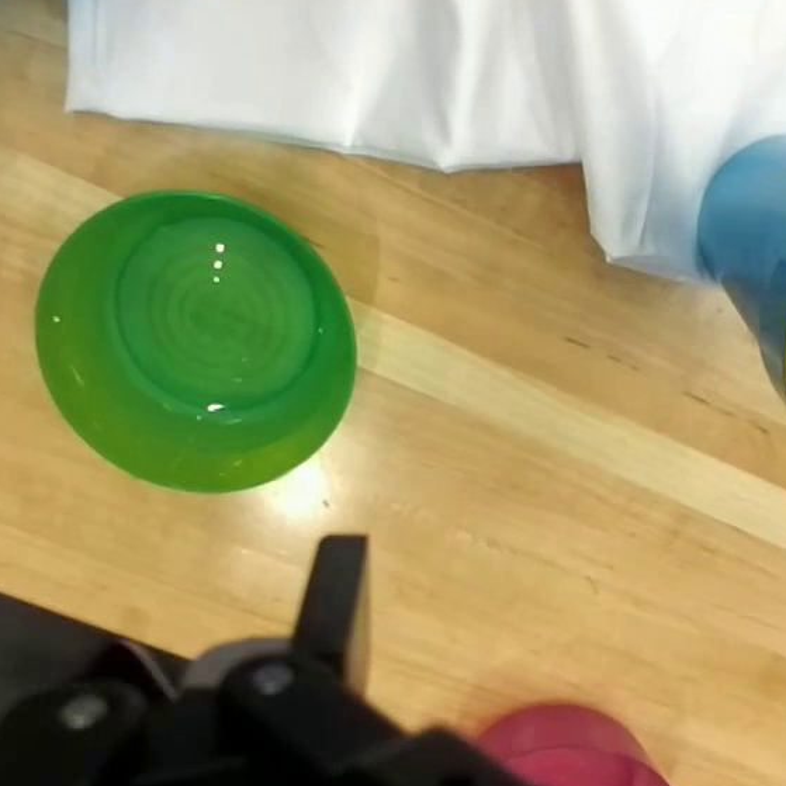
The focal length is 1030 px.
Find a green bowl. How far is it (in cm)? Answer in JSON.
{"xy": [194, 326], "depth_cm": 43.0}
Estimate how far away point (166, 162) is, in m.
0.403
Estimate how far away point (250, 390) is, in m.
0.442
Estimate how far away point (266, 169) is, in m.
0.405
